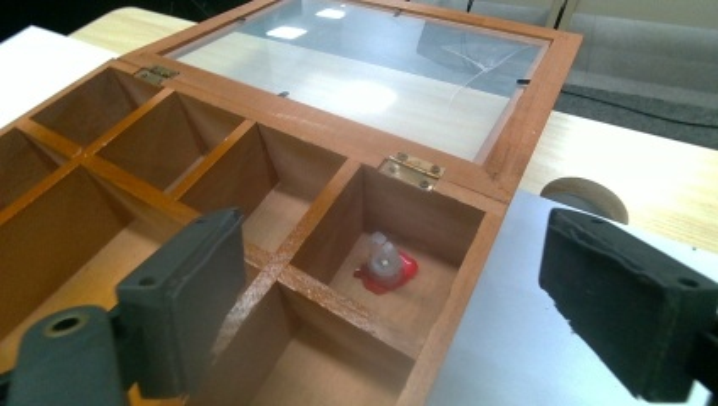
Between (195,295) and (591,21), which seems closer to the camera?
(195,295)

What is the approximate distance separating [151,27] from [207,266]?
43.8 centimetres

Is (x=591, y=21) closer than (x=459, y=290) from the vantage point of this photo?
No

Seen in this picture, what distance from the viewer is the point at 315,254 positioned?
157 mm

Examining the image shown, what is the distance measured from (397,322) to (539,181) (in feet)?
0.467

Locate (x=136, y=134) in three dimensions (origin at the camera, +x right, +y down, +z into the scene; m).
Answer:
(-0.122, -0.037, 0.201)

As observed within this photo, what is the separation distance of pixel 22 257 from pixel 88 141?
3.74 inches

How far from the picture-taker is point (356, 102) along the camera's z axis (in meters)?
0.218

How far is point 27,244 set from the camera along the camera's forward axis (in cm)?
17.4

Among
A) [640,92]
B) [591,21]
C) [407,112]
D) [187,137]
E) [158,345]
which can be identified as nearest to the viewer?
[158,345]

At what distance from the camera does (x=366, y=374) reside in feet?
0.516

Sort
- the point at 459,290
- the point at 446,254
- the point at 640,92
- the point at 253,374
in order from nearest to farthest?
1. the point at 459,290
2. the point at 253,374
3. the point at 446,254
4. the point at 640,92

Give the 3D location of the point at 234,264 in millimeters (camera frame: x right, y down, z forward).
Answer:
(-31, 16, 92)

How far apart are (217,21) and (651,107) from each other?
4.955 feet

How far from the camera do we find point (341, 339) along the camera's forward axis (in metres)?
0.150

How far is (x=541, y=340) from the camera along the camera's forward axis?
16.2 centimetres

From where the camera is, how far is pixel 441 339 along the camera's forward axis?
0.117 metres

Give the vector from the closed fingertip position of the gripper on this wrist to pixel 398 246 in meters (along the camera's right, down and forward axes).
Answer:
(0.012, 0.016, 0.081)

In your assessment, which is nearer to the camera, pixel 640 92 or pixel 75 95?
pixel 75 95

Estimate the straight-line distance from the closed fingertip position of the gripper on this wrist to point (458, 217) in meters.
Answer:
0.055

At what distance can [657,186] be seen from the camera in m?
0.233

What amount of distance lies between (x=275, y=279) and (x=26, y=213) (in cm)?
13.0

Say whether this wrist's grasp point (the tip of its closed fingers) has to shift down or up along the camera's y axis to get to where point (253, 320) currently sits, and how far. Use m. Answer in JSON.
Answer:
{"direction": "down", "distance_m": 0.036}

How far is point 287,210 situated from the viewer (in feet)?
0.699

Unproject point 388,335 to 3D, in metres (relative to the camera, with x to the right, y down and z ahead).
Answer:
(0.010, 0.043, 0.119)

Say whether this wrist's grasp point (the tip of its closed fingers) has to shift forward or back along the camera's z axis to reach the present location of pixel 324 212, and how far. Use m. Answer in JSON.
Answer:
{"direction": "forward", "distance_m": 0.039}

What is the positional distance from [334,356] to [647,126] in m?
1.482
